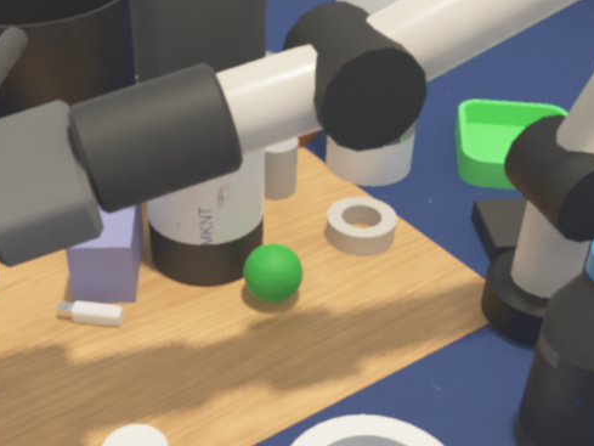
Estimate the distance from the camera to the spot at pixel <456, 126>. Round it.
0.83 m or so.

Is the ball at <272, 272> less than 1 m from the camera? Answer yes or no.
Yes

Checking: how far is the ball at <272, 272> from the spot at pixel <273, 188>? Round it.
roughly 0.14 m

Checking: how far is the spot at pixel <35, 257> from the spot at pixel <54, 58>? Round it.
Estimated: 0.41 m.

Which is further off, the spot at pixel <434, 380> or the spot at pixel <35, 257>?
It would be the spot at pixel <434, 380>.

What depth does the camera see the spot at pixel <219, 399> at? Round it.
I'd say 0.55 m.

Compute the depth of the spot at pixel <273, 188> in camera coordinates. Round it.
The camera is 0.73 m from the spot at pixel <273, 188>.

